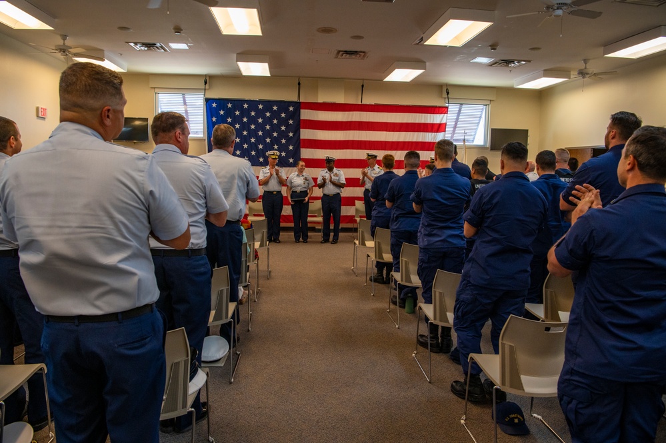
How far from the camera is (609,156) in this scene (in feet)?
9.40

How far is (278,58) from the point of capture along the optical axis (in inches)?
318

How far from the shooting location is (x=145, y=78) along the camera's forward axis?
31.5 ft

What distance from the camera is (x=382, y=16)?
564 cm

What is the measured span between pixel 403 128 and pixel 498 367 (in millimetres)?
8257

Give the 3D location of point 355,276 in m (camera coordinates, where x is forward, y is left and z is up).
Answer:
(6.03, -0.34, -0.83)

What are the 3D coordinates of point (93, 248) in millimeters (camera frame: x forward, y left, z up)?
(1242, 743, -83)

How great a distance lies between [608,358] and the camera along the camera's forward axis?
57.2 inches

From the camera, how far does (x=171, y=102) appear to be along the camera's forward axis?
987 centimetres

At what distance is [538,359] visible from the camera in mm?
2127

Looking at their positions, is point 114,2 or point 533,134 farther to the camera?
point 533,134

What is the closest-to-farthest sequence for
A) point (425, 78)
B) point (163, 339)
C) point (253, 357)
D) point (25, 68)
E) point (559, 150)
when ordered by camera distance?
point (163, 339) < point (253, 357) < point (559, 150) < point (25, 68) < point (425, 78)

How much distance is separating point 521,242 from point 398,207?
2.19m

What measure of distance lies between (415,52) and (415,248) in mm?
4805

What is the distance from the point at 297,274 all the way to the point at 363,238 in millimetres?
1148

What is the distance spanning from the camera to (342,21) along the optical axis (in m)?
5.86

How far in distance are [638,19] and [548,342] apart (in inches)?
228

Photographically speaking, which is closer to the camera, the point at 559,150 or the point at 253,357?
the point at 253,357

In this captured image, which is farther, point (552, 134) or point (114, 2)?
point (552, 134)

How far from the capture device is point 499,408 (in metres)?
2.48

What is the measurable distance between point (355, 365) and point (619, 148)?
2.55 meters

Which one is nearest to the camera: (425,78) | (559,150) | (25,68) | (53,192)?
(53,192)

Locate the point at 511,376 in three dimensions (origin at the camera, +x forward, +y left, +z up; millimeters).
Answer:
(2008, -893, -777)
